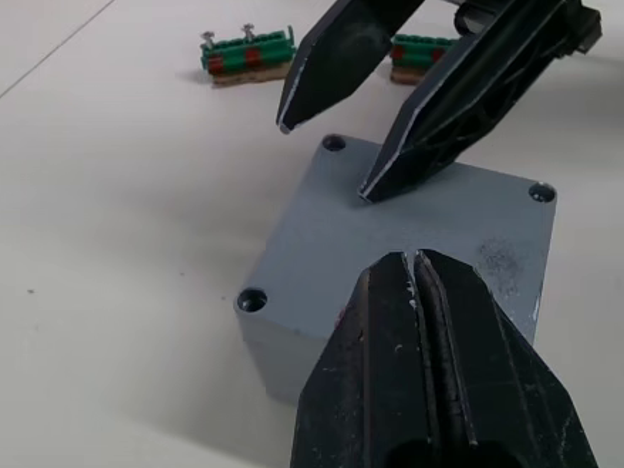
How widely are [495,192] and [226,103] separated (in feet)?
0.543

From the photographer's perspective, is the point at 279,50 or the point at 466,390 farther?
the point at 279,50

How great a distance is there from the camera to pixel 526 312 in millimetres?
132

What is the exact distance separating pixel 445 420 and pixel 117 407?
0.506 feet

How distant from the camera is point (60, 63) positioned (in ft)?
1.016

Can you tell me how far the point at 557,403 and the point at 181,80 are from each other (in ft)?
0.884

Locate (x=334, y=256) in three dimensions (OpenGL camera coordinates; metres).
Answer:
(0.006, -0.006, -0.145)

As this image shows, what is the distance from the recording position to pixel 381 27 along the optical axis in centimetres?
18.9

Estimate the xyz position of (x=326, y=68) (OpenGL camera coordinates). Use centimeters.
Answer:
(0.5, 5.4, -18.3)

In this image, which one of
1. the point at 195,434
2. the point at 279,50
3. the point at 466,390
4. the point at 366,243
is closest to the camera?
the point at 466,390

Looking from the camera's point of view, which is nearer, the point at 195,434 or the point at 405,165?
the point at 405,165

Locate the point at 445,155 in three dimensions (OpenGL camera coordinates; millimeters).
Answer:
(38, 22, -155)

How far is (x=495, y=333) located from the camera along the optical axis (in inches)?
2.64

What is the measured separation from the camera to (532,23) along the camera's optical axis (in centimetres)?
14.3

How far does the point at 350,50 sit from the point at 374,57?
1.1 centimetres

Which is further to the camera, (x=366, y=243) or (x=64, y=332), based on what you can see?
(x=64, y=332)

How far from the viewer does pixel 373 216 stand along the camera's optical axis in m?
0.152

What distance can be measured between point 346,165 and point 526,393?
0.108 meters

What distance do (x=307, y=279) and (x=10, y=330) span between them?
0.429ft

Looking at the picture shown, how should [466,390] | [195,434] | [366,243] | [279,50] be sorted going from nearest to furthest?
[466,390], [366,243], [195,434], [279,50]

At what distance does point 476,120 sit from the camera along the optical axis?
151 mm

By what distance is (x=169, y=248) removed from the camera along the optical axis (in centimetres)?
22.6

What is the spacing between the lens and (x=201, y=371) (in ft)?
0.634
